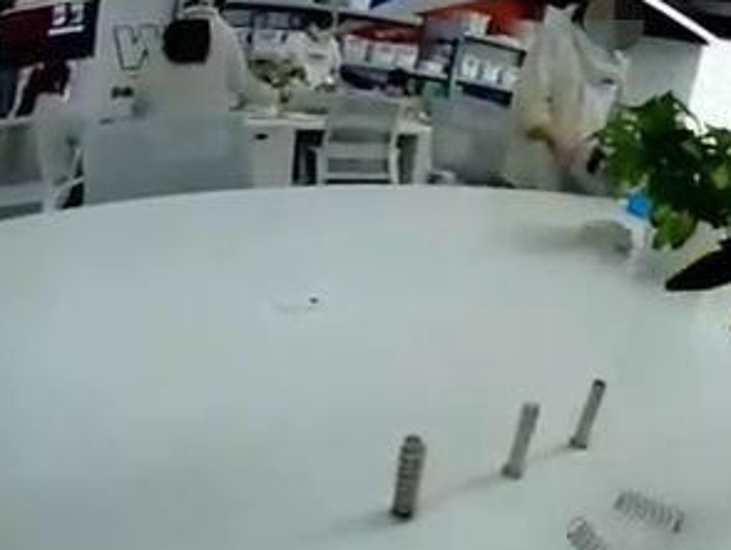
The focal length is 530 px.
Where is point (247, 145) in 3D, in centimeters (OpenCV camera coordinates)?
(-30.9, -33.5, 130.7)

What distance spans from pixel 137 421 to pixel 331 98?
2936mm

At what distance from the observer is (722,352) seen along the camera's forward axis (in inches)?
22.64

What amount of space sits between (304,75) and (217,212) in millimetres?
3760

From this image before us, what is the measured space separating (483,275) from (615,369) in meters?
0.27

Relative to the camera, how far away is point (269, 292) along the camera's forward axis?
616mm

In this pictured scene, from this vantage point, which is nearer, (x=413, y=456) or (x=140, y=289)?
(x=413, y=456)

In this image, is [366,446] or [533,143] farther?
[533,143]

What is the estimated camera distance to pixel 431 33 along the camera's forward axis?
13.108 ft

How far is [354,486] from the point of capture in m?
0.32

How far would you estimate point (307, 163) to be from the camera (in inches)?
128.40

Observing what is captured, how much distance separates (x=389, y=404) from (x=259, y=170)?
2.73 m

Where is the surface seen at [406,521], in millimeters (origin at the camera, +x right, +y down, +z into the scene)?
(21, 149, 295)

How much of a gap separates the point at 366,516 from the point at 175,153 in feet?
3.57

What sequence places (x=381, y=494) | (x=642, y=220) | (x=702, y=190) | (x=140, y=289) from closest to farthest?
(x=381, y=494) < (x=140, y=289) < (x=702, y=190) < (x=642, y=220)

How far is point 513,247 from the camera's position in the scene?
2.940ft

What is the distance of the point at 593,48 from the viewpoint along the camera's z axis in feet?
5.37

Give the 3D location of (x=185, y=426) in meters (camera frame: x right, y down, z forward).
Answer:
(-0.139, 0.107, 0.370)

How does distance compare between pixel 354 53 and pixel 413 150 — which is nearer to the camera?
pixel 413 150

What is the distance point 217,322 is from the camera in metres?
0.53

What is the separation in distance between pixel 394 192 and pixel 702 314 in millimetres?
738

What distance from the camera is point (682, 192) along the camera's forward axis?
75.8 cm

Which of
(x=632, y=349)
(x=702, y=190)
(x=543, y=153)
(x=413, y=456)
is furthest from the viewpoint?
(x=543, y=153)
